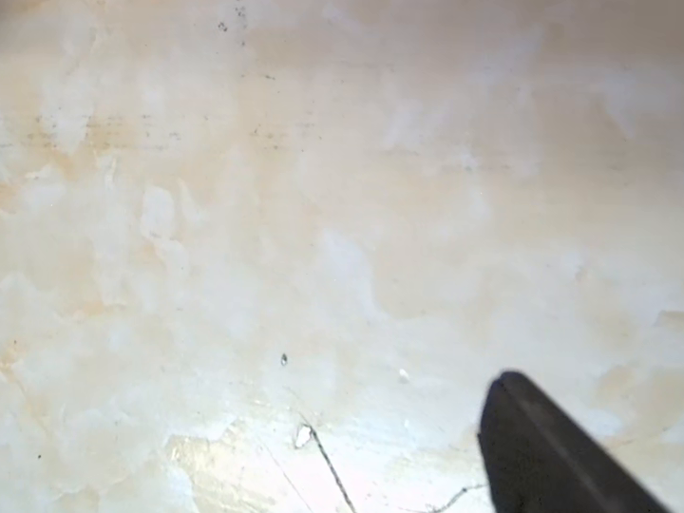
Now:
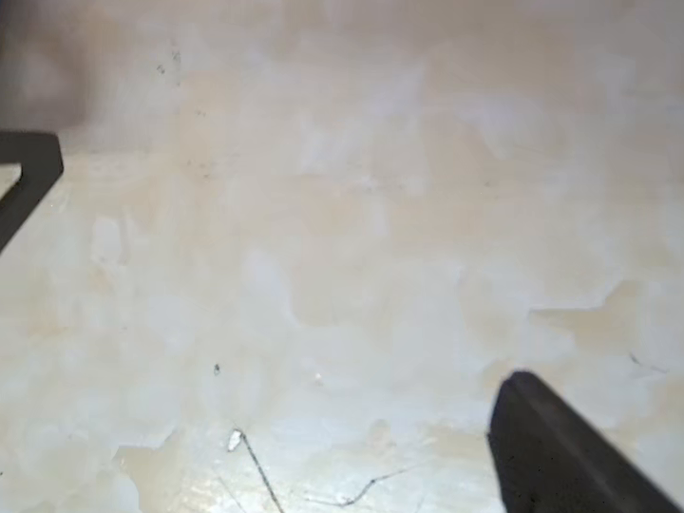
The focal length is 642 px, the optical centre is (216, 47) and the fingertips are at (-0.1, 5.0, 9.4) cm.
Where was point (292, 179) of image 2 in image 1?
[377, 155]
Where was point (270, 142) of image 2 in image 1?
[351, 112]
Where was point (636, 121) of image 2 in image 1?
out of view
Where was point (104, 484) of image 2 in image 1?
[153, 475]
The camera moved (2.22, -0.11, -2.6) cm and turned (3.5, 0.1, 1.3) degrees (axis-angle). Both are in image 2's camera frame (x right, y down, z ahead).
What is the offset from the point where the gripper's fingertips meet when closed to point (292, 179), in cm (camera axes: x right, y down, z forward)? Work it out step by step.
In image 1: (377, 155)
Lens distortion: small
Without the rotation = (377, 155) rotated by (-3.5, -0.1, -1.3) degrees = (381, 192)
Disparity in x = 381 - 292 = 89 px
Pixels from centre = 381 - 216 = 165 px
Depth = (focal length * move right - pixels from centre * move ahead) / disparity = (642 * 2.22 - 165 * (-2.6)) / 89 = (1425.24 - (-429)) / 89 = 1854.24 / 89 = 20.8 cm
Right of the camera ~ 2.5 cm
Down from the camera ~ 4.0 cm
From the fingertips = (right, down, depth) - fingertips = (2.5, 4.0, 20.8) - (-0.1, 5.0, 9.4) = (2.6, -1.0, 11.4) cm
Is that point where the fingertips would close? no
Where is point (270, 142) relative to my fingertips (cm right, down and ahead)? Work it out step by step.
In image 1: (351, 112)
Lens distortion: small
Without the rotation = (351, 112) rotated by (-3.5, -0.1, -1.3) degrees = (353, 149)
Disparity in x = 353 - 270 = 83 px
Pixels from centre = 353 - 216 = 137 px
Depth = (focal length * move right - pixels from centre * move ahead) / disparity = (642 * 2.22 - 137 * (-2.6)) / 83 = (1425.24 - (-356.2)) / 83 = 1781.44 / 83 = 21.5 cm
Right of the camera ~ 1.8 cm
Down from the camera ~ 3.0 cm
From the fingertips = (right, down, depth) - fingertips = (1.8, 3.0, 21.5) - (-0.1, 5.0, 9.4) = (1.9, -2.0, 12.1) cm
Is that point where the fingertips would close? no
